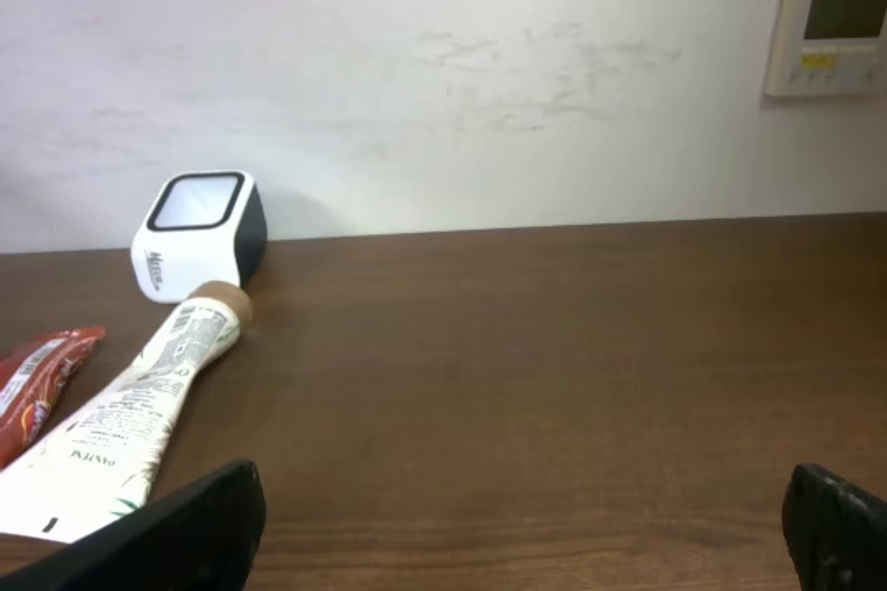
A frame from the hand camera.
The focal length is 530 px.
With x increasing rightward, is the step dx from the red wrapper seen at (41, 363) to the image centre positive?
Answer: yes
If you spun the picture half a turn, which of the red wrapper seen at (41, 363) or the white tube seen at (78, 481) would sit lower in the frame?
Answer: the red wrapper
